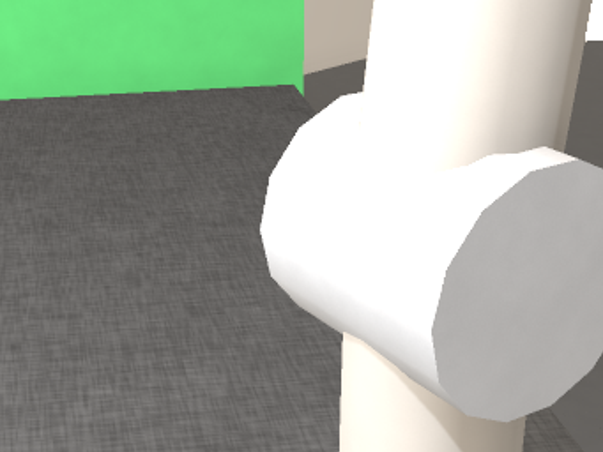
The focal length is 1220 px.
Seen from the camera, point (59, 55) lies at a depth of 53.7 inches.
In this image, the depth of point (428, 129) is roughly 17.9 inches.
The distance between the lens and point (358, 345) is 19.7 inches.
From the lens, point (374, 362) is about 19.5 inches away.
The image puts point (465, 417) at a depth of 19.4 inches.
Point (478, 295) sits 17.4 inches from the camera.
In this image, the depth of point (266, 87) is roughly 55.9 inches.
